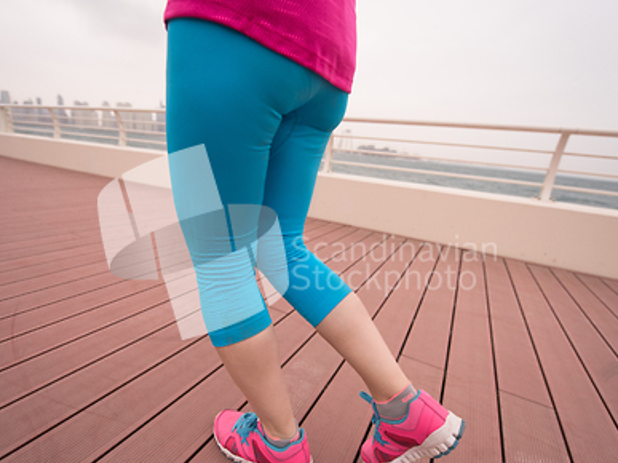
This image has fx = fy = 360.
I want the one farther from the camera, the shoe sole located at (x=427, y=447) or the blue capri leggings. The shoe sole.
